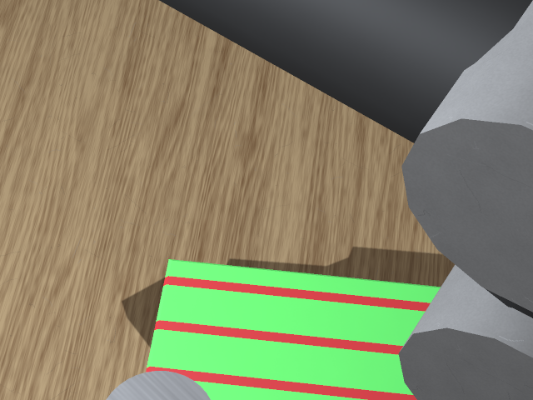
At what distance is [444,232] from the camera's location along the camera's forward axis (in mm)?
417

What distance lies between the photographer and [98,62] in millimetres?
1712

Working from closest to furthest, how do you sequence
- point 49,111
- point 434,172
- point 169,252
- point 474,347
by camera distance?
point 434,172
point 474,347
point 169,252
point 49,111

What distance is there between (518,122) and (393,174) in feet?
4.076

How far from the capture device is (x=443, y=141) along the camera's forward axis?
1.261 ft

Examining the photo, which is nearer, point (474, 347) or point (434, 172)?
point (434, 172)

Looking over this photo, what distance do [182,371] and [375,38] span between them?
0.313 meters

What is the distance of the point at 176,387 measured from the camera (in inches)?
13.59

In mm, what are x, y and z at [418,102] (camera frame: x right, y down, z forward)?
(47, -31, 415)

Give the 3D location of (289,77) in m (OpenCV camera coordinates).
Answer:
(0.029, -0.155, 1.693)

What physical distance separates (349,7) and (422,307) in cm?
31.5

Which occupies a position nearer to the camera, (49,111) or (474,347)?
(474,347)

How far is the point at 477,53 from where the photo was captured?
40.1cm

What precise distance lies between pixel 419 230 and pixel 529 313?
1.107 metres

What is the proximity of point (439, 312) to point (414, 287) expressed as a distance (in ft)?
0.811

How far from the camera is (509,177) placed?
38.0 cm

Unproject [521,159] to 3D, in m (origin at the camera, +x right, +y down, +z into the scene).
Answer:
(0.071, -0.011, 0.371)

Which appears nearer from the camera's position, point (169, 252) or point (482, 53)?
point (482, 53)

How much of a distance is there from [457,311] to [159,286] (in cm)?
106.9

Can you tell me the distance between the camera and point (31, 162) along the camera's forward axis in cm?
161.8

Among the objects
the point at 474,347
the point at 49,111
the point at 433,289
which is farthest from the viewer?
the point at 49,111

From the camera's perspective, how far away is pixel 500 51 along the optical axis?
1.286 feet

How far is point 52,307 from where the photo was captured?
1497 mm
